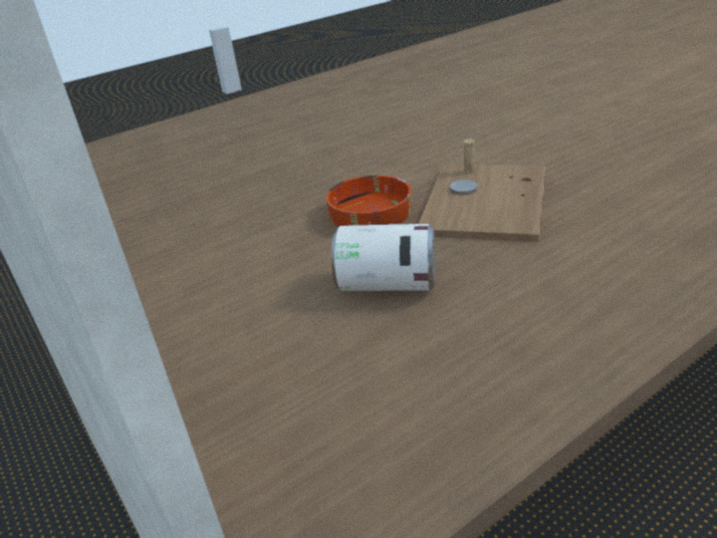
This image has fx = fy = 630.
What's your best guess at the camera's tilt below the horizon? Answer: 32 deg
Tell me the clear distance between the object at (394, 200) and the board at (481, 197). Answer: 0.7 in
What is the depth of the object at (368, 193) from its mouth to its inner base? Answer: 1.0 in
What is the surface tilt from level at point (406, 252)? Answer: 50 deg
